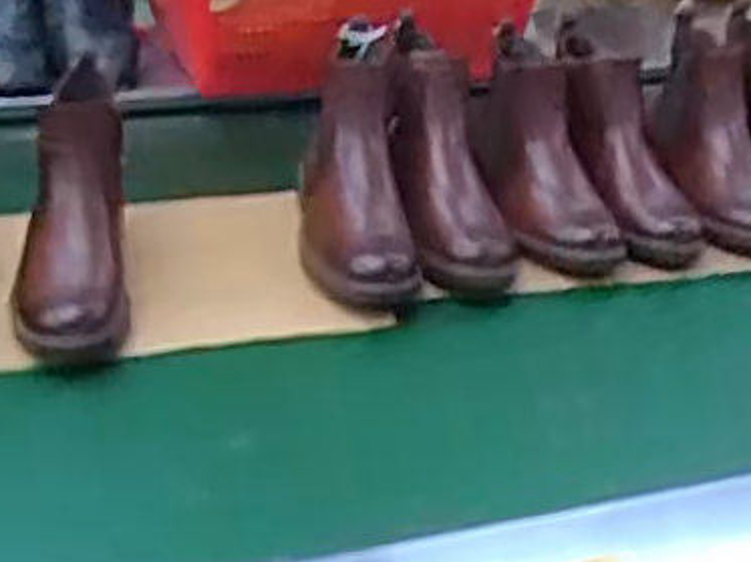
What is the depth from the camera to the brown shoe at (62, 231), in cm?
99.8
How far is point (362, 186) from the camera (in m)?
1.08
